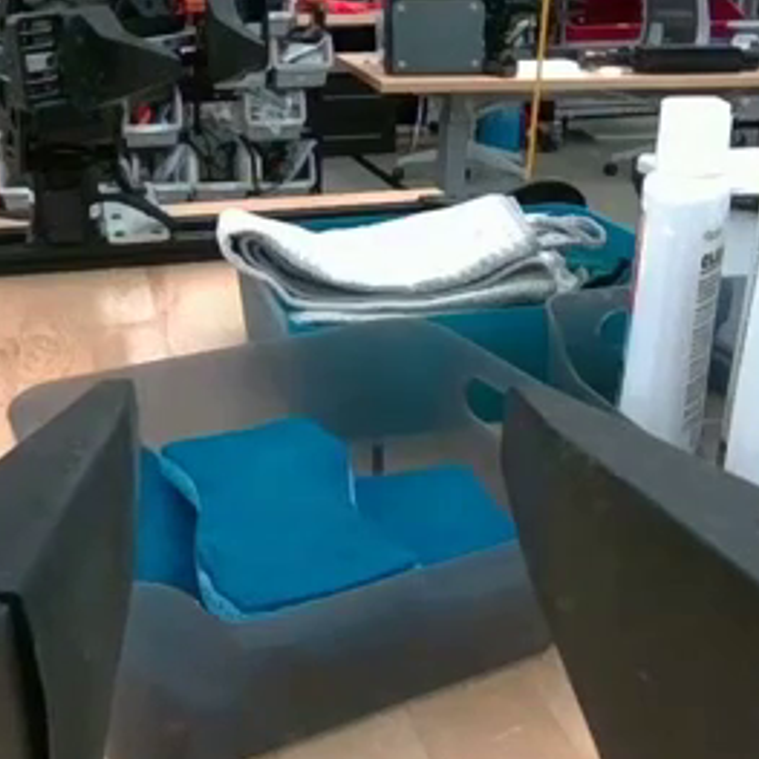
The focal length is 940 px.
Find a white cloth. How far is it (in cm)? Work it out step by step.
Location: (457, 258)
Edges: (237, 269), (556, 251)
Span in pixels = sqrt((556 - 237)**2 + (269 - 251)**2) = 320 px
True span ~ 17.7 cm
Depth = focal length * true span / span in pixels = 940 * 17.7 / 320 = 52.0 cm
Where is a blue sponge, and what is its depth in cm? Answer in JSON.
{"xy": [431, 506], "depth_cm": 35.8}
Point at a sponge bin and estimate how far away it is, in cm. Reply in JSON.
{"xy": [232, 688], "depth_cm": 27.5}
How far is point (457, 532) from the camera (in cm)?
34.5
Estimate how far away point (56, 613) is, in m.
0.071
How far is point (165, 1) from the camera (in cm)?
60.7
